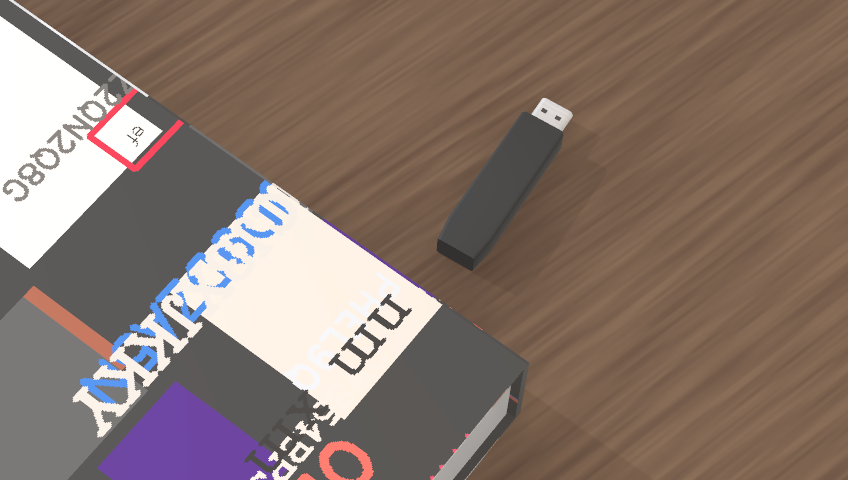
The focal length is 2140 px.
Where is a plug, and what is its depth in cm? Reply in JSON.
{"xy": [503, 184], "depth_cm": 48.0}
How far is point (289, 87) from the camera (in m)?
0.499
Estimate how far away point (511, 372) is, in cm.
43.7
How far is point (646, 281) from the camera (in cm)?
47.9
